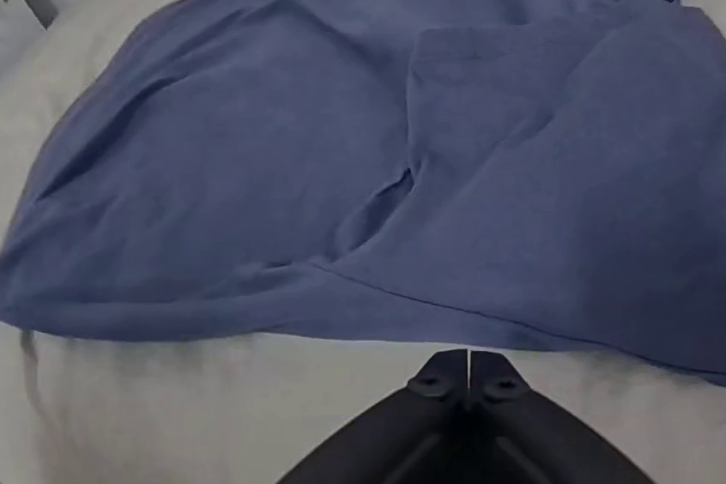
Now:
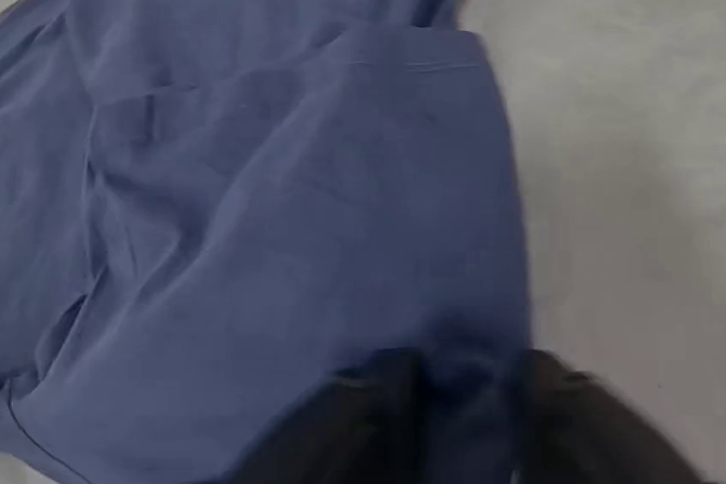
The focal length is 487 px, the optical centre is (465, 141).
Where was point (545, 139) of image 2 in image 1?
out of view
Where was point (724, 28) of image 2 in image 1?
out of view
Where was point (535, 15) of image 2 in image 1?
out of view
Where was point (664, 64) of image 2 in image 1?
out of view
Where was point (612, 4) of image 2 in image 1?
out of view
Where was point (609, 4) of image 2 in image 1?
out of view
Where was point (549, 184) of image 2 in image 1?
out of view
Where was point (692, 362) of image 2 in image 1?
out of view
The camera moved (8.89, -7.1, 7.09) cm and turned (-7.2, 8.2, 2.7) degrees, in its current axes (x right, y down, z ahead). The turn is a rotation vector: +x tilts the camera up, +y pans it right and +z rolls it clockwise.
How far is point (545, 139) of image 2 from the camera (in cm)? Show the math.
In image 1: out of view, so can't triangulate
Depth by eye ≈ 16.3 cm
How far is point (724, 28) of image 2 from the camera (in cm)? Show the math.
In image 1: out of view, so can't triangulate
Depth by eye ≈ 17.2 cm
